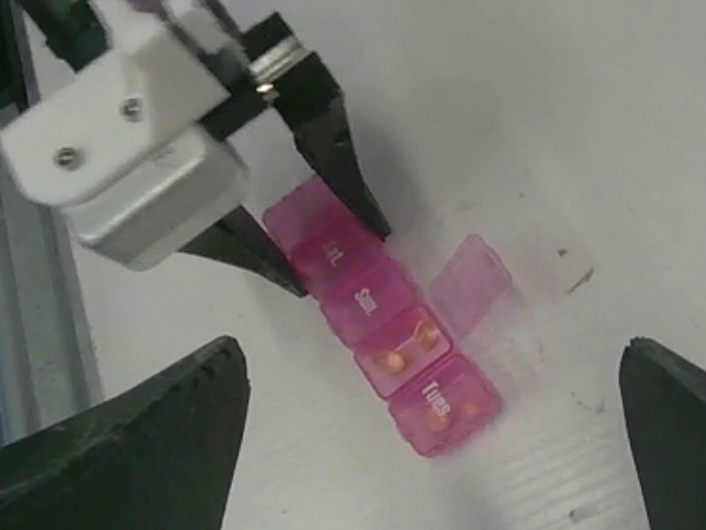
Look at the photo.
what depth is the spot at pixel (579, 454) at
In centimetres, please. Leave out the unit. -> 29.1
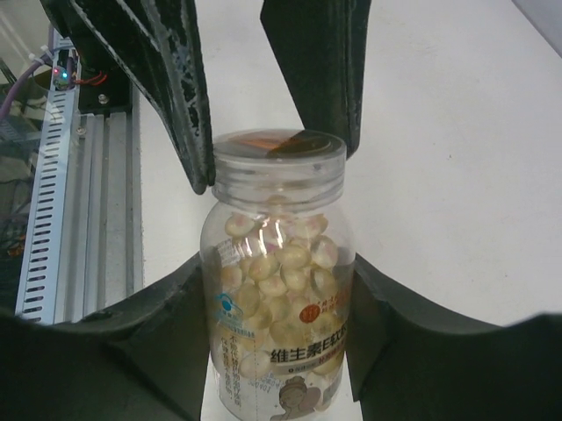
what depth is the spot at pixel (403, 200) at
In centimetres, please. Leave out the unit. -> 42.9
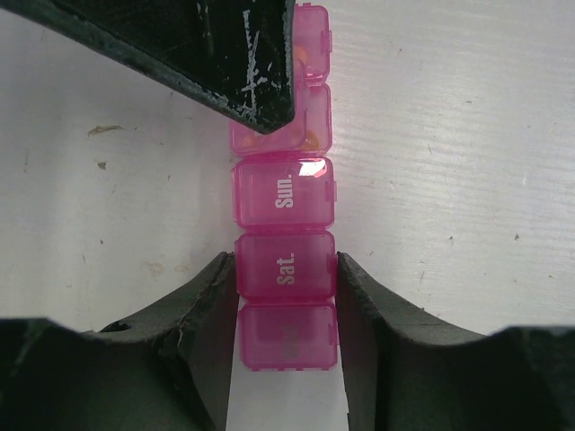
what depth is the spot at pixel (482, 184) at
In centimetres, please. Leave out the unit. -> 15.5
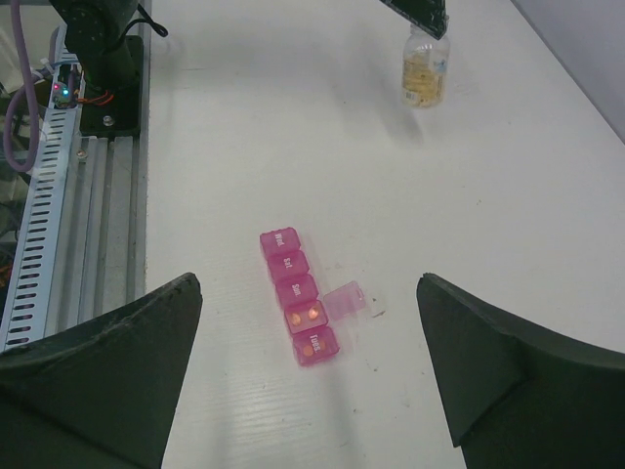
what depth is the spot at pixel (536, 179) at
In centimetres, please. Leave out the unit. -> 52.4
